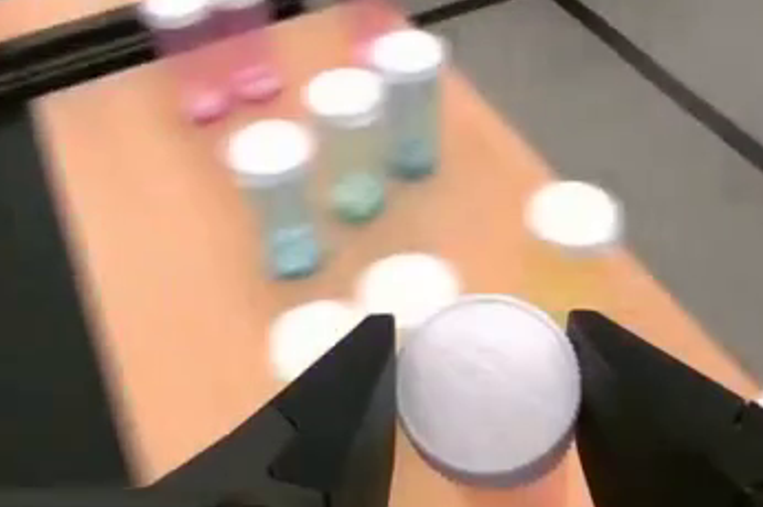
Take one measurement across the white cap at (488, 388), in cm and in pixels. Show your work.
Real span ≈ 2.5 cm
Edge pixels: (488, 296), (488, 481)
Span in pixels = 481 − 296 = 185 px
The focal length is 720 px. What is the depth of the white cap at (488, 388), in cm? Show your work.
Distance from the camera = focal length × real span / span in pixels = 720 × 2.5 / 185 = 9.7 cm
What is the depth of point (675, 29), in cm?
208.4
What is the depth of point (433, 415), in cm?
9.4
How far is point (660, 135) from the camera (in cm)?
178.7
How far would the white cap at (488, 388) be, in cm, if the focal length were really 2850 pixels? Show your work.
Distance from the camera = focal length × real span / span in pixels = 2850 × 2.5 / 185 = 38.5 cm
